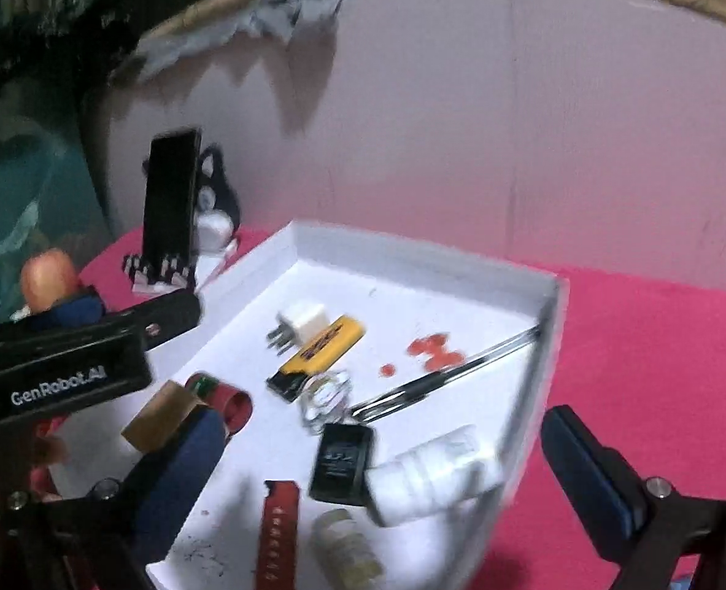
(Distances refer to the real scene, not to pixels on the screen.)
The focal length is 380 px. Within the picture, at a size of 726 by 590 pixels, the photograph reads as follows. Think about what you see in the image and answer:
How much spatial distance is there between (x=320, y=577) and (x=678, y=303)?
1.146 ft

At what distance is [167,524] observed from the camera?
7.0 centimetres

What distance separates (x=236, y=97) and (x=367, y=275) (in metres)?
0.24

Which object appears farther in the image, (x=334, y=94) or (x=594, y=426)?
(x=334, y=94)

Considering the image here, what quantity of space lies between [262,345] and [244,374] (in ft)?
0.10

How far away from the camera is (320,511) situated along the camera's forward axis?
0.593ft

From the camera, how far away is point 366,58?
0.28 metres

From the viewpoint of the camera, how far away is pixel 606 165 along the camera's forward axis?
25.3cm

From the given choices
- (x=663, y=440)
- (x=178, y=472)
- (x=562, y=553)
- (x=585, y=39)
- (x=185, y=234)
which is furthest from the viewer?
(x=185, y=234)

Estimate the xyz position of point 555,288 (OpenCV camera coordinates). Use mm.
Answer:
(139, -5, 249)

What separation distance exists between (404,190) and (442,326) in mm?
140

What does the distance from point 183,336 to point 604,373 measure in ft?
1.05

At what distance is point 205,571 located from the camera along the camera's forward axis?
6.04 inches

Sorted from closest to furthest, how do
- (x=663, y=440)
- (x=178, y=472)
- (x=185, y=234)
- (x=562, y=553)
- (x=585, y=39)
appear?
(x=178, y=472)
(x=562, y=553)
(x=663, y=440)
(x=585, y=39)
(x=185, y=234)

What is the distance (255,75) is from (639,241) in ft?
1.32

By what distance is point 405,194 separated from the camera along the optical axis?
1.141 ft

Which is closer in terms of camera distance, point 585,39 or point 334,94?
point 585,39

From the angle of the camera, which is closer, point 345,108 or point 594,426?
point 594,426

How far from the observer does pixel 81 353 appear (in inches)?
3.68

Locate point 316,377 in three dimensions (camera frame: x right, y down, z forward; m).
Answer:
(-0.030, 0.052, 0.236)

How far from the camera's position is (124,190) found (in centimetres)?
50.1

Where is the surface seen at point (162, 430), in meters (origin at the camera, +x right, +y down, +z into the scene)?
(-0.111, 0.074, 0.178)

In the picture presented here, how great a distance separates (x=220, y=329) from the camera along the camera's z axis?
1.021 feet
